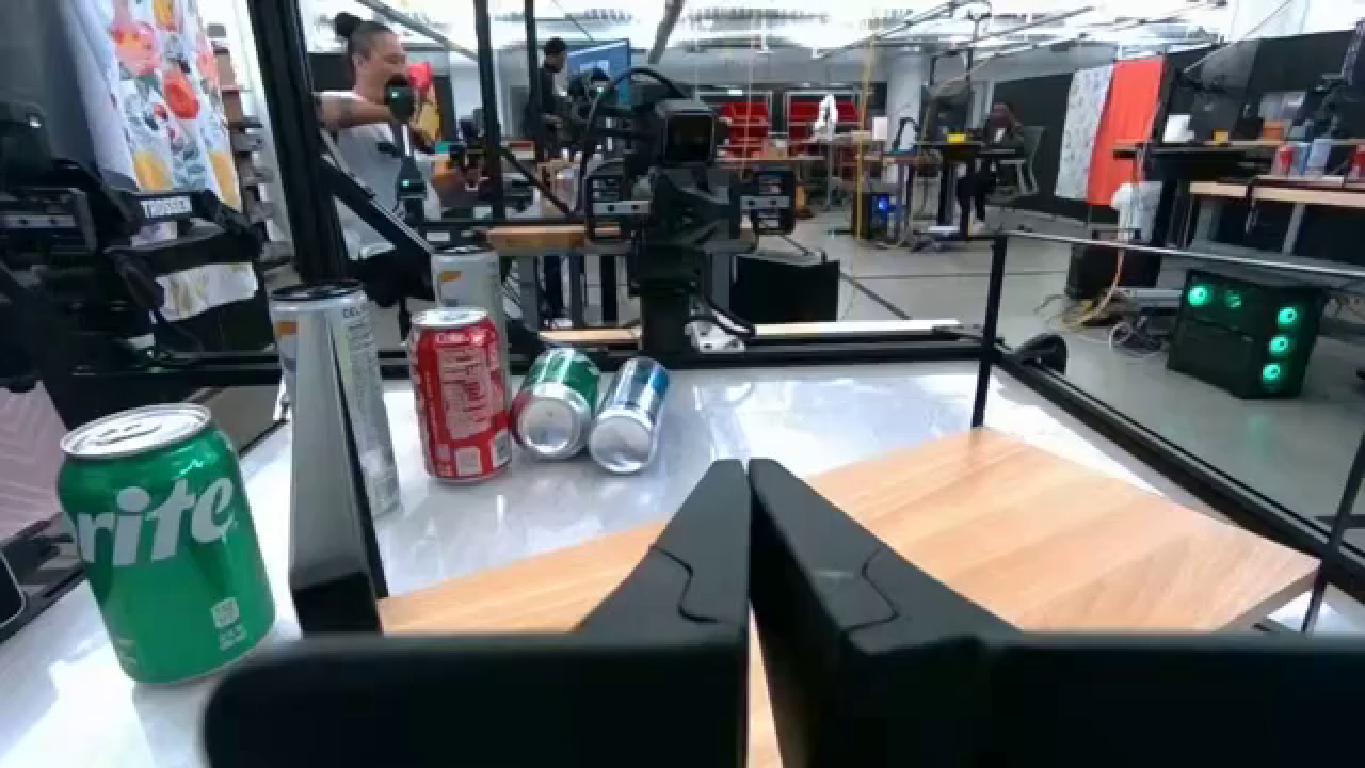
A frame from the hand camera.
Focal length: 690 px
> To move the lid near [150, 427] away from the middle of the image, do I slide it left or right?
Left.
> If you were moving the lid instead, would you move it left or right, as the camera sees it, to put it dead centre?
Right.
